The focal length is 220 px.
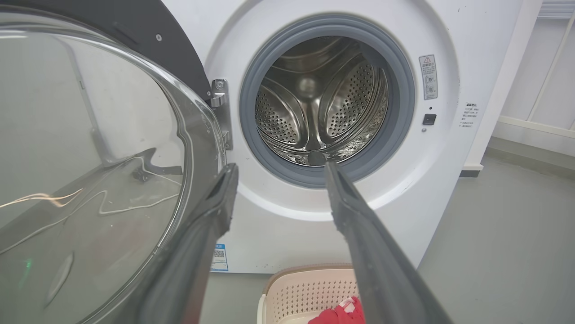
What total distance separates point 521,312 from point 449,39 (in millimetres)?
738

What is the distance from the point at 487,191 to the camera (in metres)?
1.04

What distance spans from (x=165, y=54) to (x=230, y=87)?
0.15 m

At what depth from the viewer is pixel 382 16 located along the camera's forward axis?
1.167ft

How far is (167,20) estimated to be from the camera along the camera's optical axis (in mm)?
261

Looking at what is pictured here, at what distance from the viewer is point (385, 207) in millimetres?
507

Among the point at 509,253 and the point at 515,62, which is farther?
the point at 515,62

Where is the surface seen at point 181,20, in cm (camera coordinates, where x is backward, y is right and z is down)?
(-35.0, -17.0, -22.1)

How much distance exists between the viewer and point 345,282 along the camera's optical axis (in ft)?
1.74

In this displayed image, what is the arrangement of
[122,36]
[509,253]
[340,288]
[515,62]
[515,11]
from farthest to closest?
[515,62] → [509,253] → [340,288] → [515,11] → [122,36]

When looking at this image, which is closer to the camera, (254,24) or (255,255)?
(254,24)

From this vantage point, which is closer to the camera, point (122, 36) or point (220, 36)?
point (122, 36)

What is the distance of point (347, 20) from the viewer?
0.36 meters

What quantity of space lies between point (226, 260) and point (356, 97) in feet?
2.15

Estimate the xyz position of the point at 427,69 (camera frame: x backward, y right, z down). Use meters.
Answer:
(-0.394, 0.258, -0.159)

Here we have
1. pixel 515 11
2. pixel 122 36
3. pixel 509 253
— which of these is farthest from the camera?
pixel 509 253

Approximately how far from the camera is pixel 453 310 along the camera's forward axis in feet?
1.78

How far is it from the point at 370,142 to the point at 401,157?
0.07 metres

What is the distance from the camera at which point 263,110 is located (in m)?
0.80

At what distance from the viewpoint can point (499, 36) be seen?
34.9 centimetres

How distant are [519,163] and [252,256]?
5.579ft

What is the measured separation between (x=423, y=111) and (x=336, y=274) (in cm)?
40.6

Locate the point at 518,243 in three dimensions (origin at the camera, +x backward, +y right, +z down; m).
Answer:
(-0.753, 0.846, 0.315)
